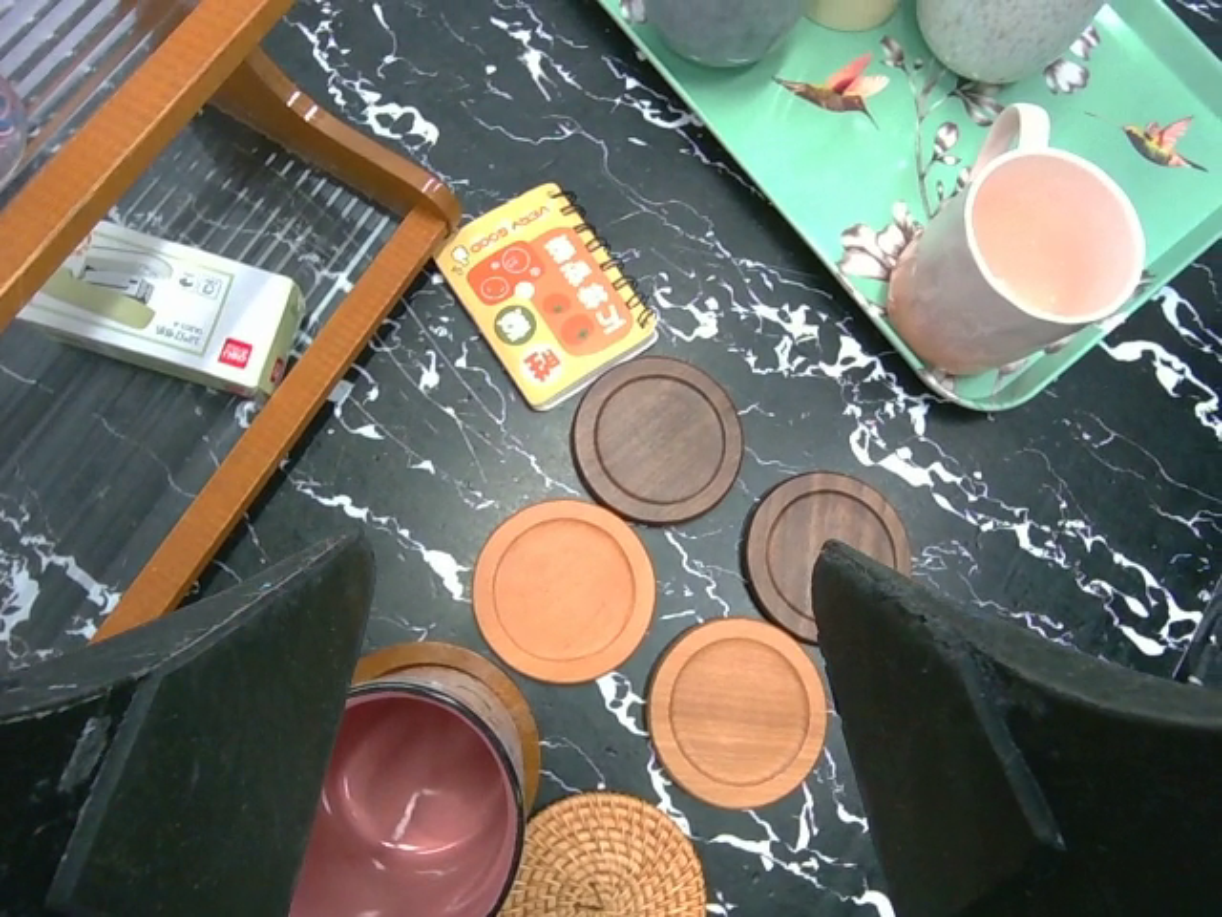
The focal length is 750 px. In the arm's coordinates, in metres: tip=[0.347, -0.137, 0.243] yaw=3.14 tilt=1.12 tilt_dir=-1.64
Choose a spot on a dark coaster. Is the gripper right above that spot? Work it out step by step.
Dark coaster: at (808, 511)
Spot straight below the gripper: (537, 614)
Gap right in the picture ≈ 0.139 m
Gap up in the picture ≈ 0.053 m
Picture right, in the arm's axes = (cos(yaw), sin(yaw)) = (cos(3.14), sin(3.14)) = (-1.000, 0.002)
Picture up, in the arm's axes = (-sin(yaw), cos(yaw)) = (-0.002, -1.000)
Move = gap right * picture right + gap up * picture up = 0.139 * (-1.000, 0.002) + 0.053 * (-0.002, -1.000) = (-0.139, -0.053) m
Goal = tip + move = (0.347, -0.137) + (-0.139, -0.053) = (0.208, -0.190) m
Distance to move = sqrt((-0.139)^2 + (-0.053)^2) = 0.149 m
Lined up (within 0.02 m)? 0.149 >= 0.02, so no
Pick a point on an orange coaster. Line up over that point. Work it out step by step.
Orange coaster: at (566, 587)
Spot straight below the gripper: (537, 614)
Gap right in the picture ≈ 0.014 m
Gap up in the picture ≈ 0.013 m
Picture right, in the arm's axes = (cos(yaw), sin(yaw)) = (cos(3.14), sin(3.14)) = (-1.000, 0.002)
Picture up, in the arm's axes = (-sin(yaw), cos(yaw)) = (-0.002, -1.000)
Move = gap right * picture right + gap up * picture up = 0.014 * (-1.000, 0.002) + 0.013 * (-0.002, -1.000) = (-0.014, -0.013) m
Goal = tip + move = (0.347, -0.137) + (-0.014, -0.013) = (0.333, -0.150) m
Distance to move = sqrt((-0.014)^2 + (-0.013)^2) = 0.019 m
Lined up already (within 0.02 m)? 0.019 < 0.02, so yes
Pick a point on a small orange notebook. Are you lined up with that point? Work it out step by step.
Small orange notebook: at (537, 277)
Spot straight below the gripper: (537, 614)
Gap right in the picture ≈ -0.004 m
Gap up in the picture ≈ 0.173 m
Picture right, in the arm's axes = (cos(yaw), sin(yaw)) = (cos(3.14), sin(3.14)) = (-1.000, 0.002)
Picture up, in the arm's axes = (-sin(yaw), cos(yaw)) = (-0.002, -1.000)
Move = gap right * picture right + gap up * picture up = -0.004 * (-1.000, 0.002) + 0.173 * (-0.002, -1.000) = (0.004, -0.173) m
Goal = tip + move = (0.347, -0.137) + (0.004, -0.173) = (0.351, -0.310) m
Distance to move = sqrt(0.004^2 + (-0.173)^2) = 0.173 m
Lined up (within 0.02 m)? 0.173 >= 0.02, so no
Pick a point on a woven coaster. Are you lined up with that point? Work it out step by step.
Woven coaster: at (604, 854)
Spot straight below the gripper: (537, 614)
Gap right in the picture ≈ 0.033 m
Gap up in the picture ≈ -0.109 m
Picture right, in the arm's axes = (cos(yaw), sin(yaw)) = (cos(3.14), sin(3.14)) = (-1.000, 0.002)
Picture up, in the arm's axes = (-sin(yaw), cos(yaw)) = (-0.002, -1.000)
Move = gap right * picture right + gap up * picture up = 0.033 * (-1.000, 0.002) + (-0.109) * (-0.002, -1.000) = (-0.033, 0.109) m
Goal = tip + move = (0.347, -0.137) + (-0.033, 0.109) = (0.314, -0.028) m
Distance to move = sqrt((-0.033)^2 + 0.109^2) = 0.114 m
Lined up (within 0.02 m)? 0.114 >= 0.02, so no
